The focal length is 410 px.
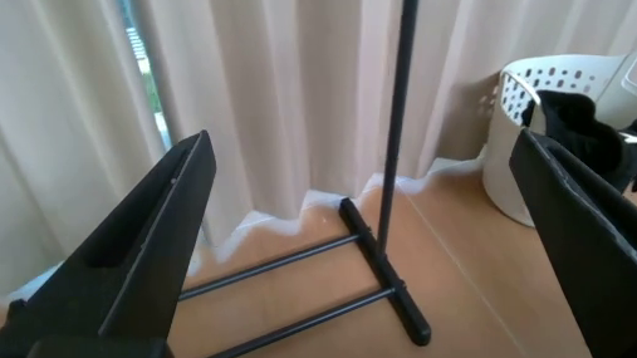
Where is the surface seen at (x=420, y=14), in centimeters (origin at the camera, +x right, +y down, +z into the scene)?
(21.7, -35.2, 85.3)

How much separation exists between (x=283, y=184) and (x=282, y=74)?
28.0 centimetres

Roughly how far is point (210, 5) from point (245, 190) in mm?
451

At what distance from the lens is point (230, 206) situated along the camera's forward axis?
98.3cm

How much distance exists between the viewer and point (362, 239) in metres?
1.028

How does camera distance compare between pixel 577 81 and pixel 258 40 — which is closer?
pixel 258 40

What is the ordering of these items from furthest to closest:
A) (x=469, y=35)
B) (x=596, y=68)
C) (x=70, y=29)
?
(x=596, y=68), (x=469, y=35), (x=70, y=29)

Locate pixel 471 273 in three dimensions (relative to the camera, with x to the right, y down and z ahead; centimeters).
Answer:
(36.5, 22.4, 97.5)

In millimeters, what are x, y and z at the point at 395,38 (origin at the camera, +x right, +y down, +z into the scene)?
(173, -319, 909)

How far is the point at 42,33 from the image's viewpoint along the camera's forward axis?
0.642 m

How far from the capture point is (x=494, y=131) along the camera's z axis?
102.2 centimetres

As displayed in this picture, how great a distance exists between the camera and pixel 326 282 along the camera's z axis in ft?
3.188

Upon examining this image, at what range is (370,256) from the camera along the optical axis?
1000 mm

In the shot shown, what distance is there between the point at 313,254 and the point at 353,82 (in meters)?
0.426

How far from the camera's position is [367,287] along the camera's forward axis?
3.140 ft

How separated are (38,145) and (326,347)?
65.0cm

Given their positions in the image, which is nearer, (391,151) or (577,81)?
(391,151)

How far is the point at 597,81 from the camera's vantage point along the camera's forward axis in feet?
3.519

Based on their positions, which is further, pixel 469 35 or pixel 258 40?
pixel 469 35

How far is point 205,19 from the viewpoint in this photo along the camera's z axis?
70.5 centimetres

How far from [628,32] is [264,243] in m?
1.144

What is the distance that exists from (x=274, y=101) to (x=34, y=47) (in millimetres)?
393

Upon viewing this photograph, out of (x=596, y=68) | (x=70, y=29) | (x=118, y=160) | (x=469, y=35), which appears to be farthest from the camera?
(x=596, y=68)
